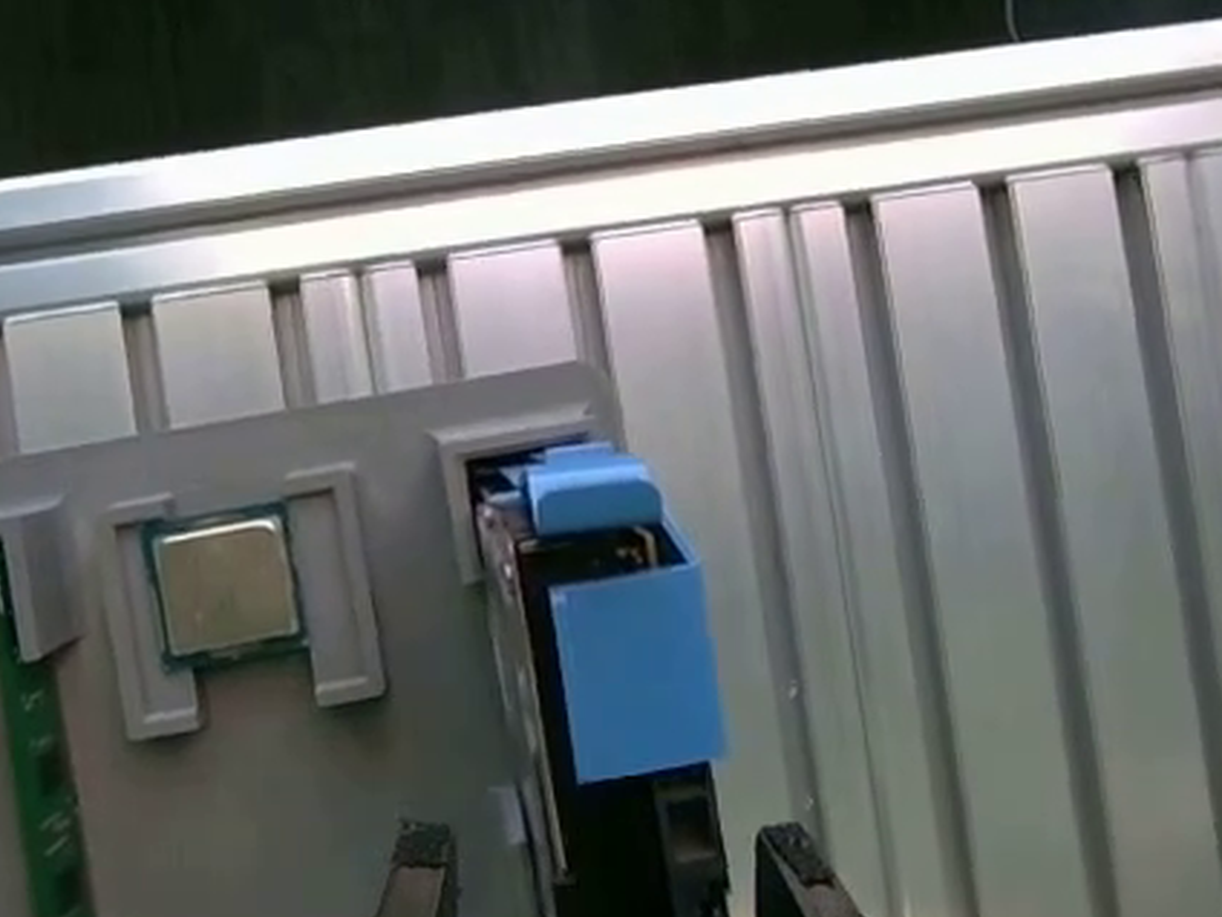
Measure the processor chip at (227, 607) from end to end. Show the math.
Physical size ≈ 3.4 cm
Edges: (213, 519), (236, 656)
Apparent size = √((236 − 213)² + (656 − 519)²) = 139 px
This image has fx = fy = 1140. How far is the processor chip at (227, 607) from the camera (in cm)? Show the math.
Depth = focal length × physical size / apparent size = 1140 × 3.4 / 139 = 27.9 cm
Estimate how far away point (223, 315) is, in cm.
30.3
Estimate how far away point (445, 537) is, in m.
0.297
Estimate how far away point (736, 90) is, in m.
0.313
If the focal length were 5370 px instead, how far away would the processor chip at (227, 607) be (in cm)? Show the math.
Depth = focal length × physical size / apparent size = 5370 × 3.4 / 139 = 131.4 cm
